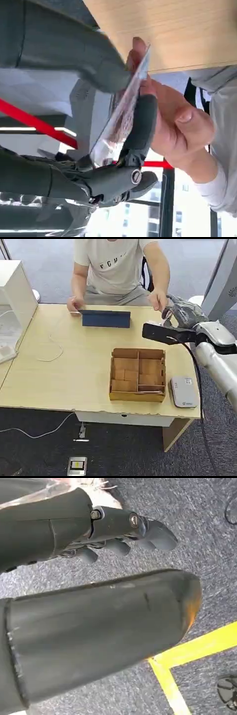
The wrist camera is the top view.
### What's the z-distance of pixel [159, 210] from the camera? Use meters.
Estimated at 3.147 m.

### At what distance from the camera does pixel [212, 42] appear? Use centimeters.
Roughly 46.9 cm from the viewpoint.

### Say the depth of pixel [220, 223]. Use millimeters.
2834 mm or so.

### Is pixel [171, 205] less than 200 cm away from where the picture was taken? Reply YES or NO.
NO

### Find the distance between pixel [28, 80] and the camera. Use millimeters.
The depth is 2352 mm.

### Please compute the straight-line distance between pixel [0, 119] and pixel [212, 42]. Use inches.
Around 154.8 in.

